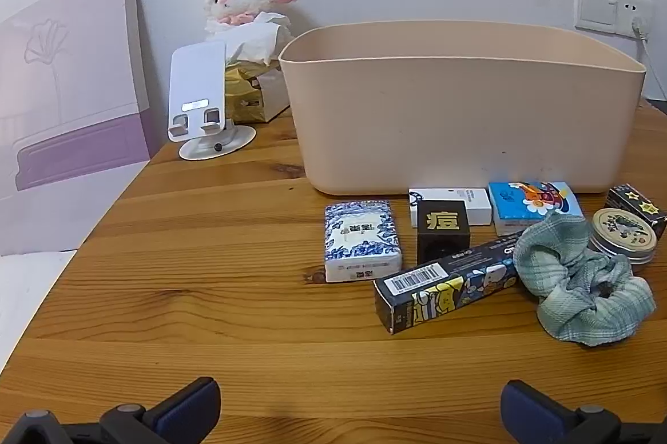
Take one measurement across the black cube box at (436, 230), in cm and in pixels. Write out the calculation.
Real span ≈ 3.2 cm
Edges: (416, 231), (469, 230)
Span in pixels = √((469 - 416)² + (231 - 230)²) = 53 px
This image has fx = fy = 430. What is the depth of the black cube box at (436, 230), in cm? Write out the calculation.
Depth = focal length × real span / span in pixels = 430 × 3.2 / 53 = 26.0 cm
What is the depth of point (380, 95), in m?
0.27
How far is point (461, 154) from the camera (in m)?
0.30
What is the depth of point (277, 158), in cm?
42.4
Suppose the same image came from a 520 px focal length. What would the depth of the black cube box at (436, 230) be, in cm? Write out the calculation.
Depth = focal length × real span / span in pixels = 520 × 3.2 / 53 = 31.4 cm
